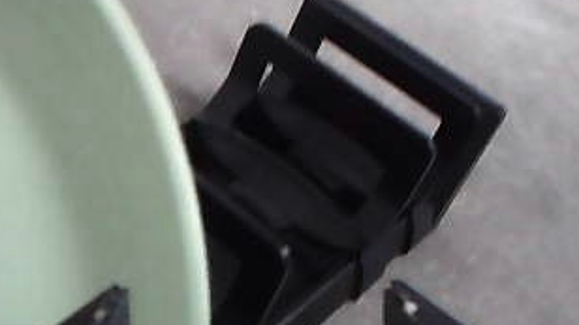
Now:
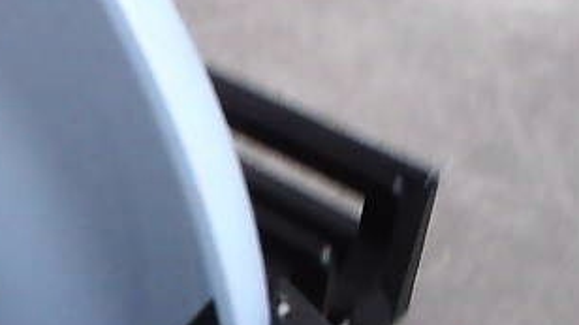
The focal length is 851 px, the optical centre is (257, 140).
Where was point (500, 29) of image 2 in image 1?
[502, 35]
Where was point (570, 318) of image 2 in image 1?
[557, 259]
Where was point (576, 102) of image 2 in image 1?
[560, 106]
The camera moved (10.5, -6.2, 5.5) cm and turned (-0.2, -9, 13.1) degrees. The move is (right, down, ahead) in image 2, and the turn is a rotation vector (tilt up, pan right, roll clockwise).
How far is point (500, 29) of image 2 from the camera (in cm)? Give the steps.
Same point in image 1: (502, 35)
Lens distortion: small
With the camera's turn undone = (502, 35) rotated by (0.2, 9, -13.1) degrees = (621, -46)
Shift in x = 621 - 500 = 121 px
Pixels from centre = 621 - 257 = 364 px
Depth = (focal length * move right - pixels from centre * move ahead) / shift = (851 * 10.5 - 364 * 5.5) / 121 = (8935.5 - 2002) / 121 = 6933.5 / 121 = 57.3 cm
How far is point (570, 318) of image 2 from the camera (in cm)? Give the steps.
Same point in image 1: (557, 259)
Lens distortion: small
With the camera's turn undone = (557, 259) rotated by (0.2, 9, -13.1) degrees = (737, 172)
Shift in x = 737 - 570 = 167 px
Pixels from centre = 737 - 257 = 480 px
Depth = (focal length * move right - pixels from centre * move ahead) / shift = (851 * 10.5 - 480 * 5.5) / 167 = (8935.5 - 2640) / 167 = 6295.5 / 167 = 37.7 cm
